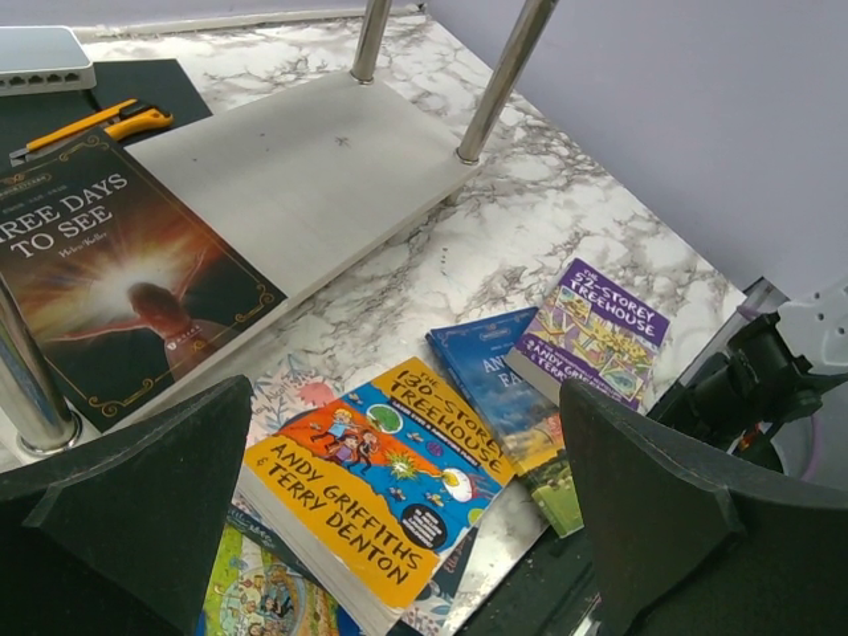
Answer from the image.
- what depth is the purple Treehouse book near (592, 334) at
(Unit: millimeters) No need to be exact.
- Around 540 millimeters
- Tell me whether the purple Treehouse book near (592, 334) is left or right of the end effector.
- Right
